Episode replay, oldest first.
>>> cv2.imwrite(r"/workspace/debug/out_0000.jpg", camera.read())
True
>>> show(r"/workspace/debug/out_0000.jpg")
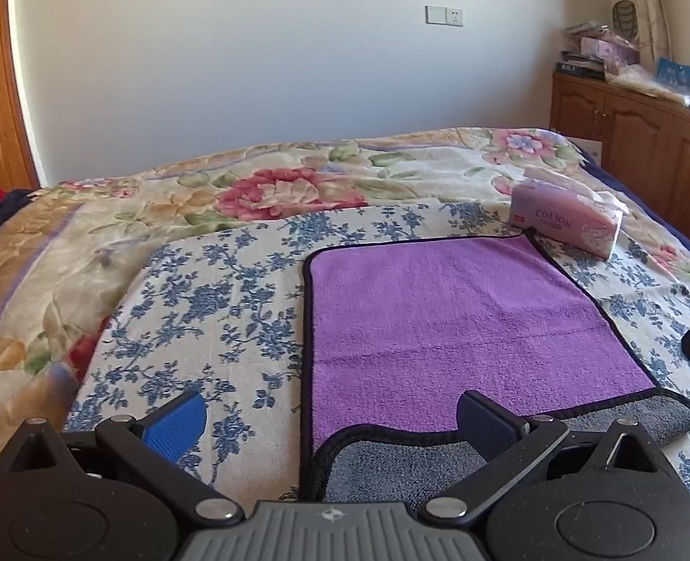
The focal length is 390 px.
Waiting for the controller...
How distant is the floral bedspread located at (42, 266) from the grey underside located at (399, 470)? The estimated distance from the floral bedspread located at (42, 266) to the grey underside located at (399, 470) is 59.9 cm.
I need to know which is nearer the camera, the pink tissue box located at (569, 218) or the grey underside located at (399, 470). Between the pink tissue box located at (569, 218) and the grey underside located at (399, 470), the one that comes first in depth is the grey underside.
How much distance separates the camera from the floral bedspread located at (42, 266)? Seen from the camera, the floral bedspread located at (42, 266) lies at a depth of 48.4 cm.
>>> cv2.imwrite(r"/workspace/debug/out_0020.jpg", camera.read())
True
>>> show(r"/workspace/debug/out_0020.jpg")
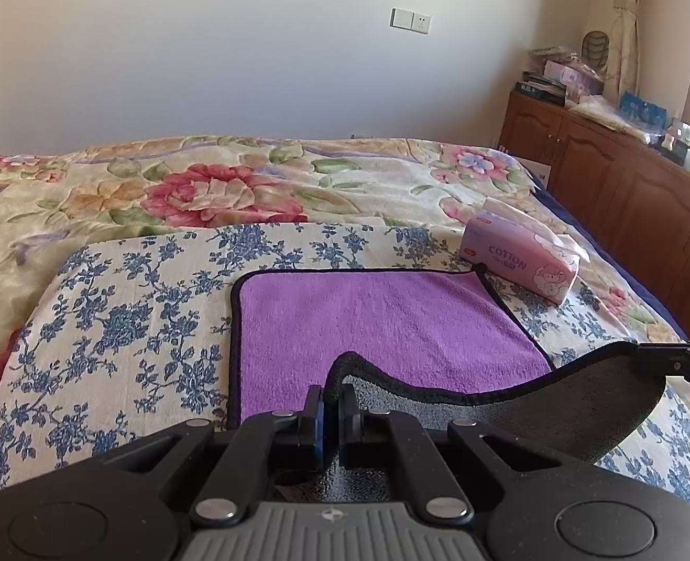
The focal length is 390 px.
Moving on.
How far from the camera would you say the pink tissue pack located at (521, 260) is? The scene depth at the pink tissue pack located at (521, 260) is 45.8 cm.
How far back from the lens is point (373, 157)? The scene depth at point (373, 157) is 85.7 cm.
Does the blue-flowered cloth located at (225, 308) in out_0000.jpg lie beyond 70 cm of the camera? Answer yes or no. no
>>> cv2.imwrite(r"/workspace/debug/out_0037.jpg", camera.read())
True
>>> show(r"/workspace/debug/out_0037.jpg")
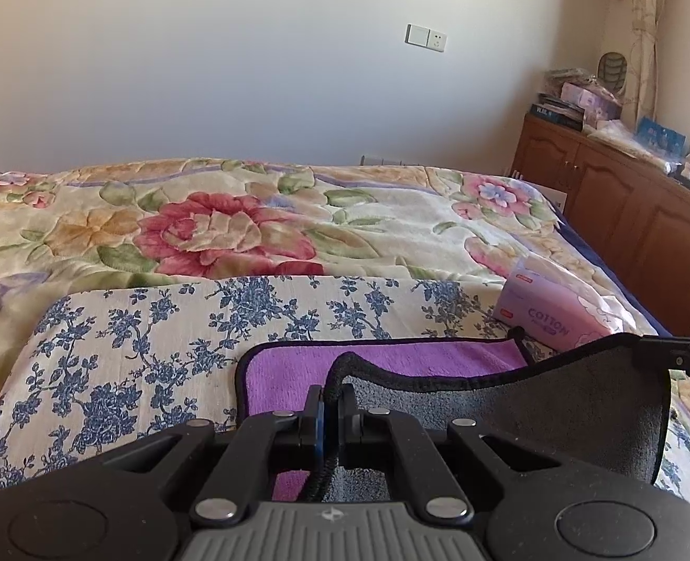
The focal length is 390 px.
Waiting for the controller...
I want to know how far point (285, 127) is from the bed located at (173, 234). The straight-line distance between point (285, 127) and the bed located at (173, 234) is 109.2 cm.
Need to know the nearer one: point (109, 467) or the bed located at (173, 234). Of point (109, 467) and the bed located at (173, 234), the camera is closer to point (109, 467).
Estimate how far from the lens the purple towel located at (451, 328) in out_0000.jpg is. The camera sees the purple towel located at (451, 328) in out_0000.jpg at a depth of 32.8 cm.
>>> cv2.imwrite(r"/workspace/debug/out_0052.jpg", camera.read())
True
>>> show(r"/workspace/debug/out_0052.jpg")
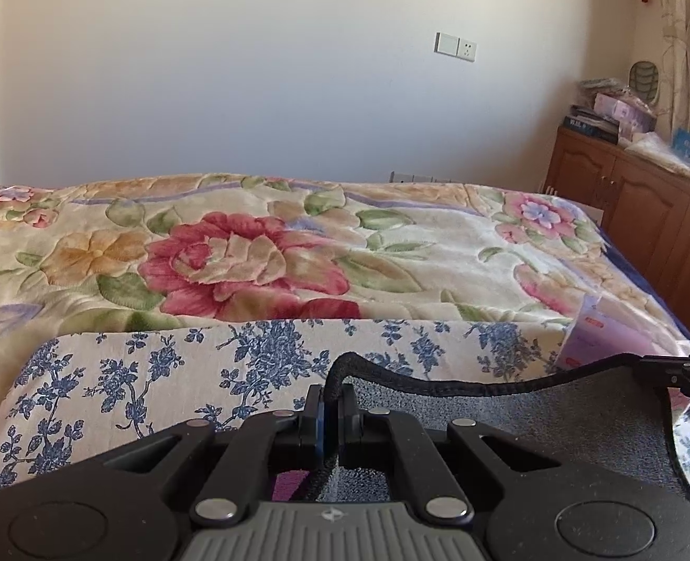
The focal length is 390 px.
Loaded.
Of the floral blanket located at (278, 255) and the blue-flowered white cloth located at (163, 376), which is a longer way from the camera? Looking at the floral blanket located at (278, 255) and the blue-flowered white cloth located at (163, 376), the one further back is the floral blanket.
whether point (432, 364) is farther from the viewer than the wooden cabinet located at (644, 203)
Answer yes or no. no
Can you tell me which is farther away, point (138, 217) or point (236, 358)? Between point (138, 217) and point (236, 358), the one lying at greater depth is point (138, 217).
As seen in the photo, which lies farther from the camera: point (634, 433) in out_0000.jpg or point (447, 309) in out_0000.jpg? Ranking point (634, 433) in out_0000.jpg and point (447, 309) in out_0000.jpg by depth, the farther comes out as point (447, 309) in out_0000.jpg.
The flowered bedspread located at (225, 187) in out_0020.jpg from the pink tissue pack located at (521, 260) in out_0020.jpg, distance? The straight-line distance between the flowered bedspread located at (225, 187) in out_0020.jpg and the pink tissue pack located at (521, 260) in out_0020.jpg is 49.4 cm.
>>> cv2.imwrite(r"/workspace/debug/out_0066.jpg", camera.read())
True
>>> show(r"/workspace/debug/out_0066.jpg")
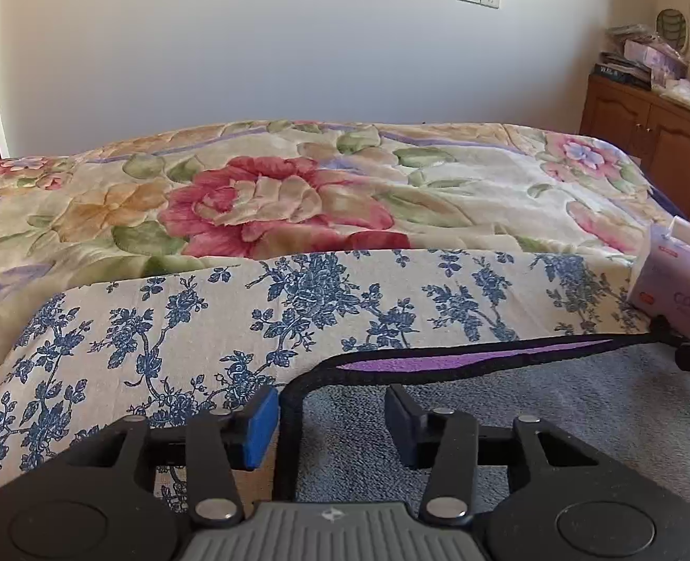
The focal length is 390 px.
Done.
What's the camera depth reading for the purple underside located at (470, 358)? From the look of it, the purple underside located at (470, 358) is 22.3 cm from the camera.
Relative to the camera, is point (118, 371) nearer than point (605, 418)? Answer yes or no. no
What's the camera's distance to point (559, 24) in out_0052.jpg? The z-distance from the camera to point (559, 24) in out_0052.jpg is 128.0 cm.
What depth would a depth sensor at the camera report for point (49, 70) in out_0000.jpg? The distance from the camera to point (49, 70) in out_0000.jpg is 120.9 cm.
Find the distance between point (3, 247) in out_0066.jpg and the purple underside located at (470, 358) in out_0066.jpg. Measured in 3D, the distance from point (3, 247) in out_0066.jpg to the purple underside located at (470, 358) in out_0066.jpg is 51.2 cm.
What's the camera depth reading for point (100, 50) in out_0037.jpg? The z-distance from the camera to point (100, 50) in out_0037.jpg is 109.2 cm.
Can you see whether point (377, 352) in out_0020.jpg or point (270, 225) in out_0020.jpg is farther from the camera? Comparing point (377, 352) in out_0020.jpg with point (270, 225) in out_0020.jpg, the object at greater depth is point (270, 225) in out_0020.jpg.
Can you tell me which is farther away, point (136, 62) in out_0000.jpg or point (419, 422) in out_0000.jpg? Of the two, point (136, 62) in out_0000.jpg and point (419, 422) in out_0000.jpg, the farther is point (136, 62) in out_0000.jpg.
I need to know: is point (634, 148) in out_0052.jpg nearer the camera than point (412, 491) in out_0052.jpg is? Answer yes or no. no
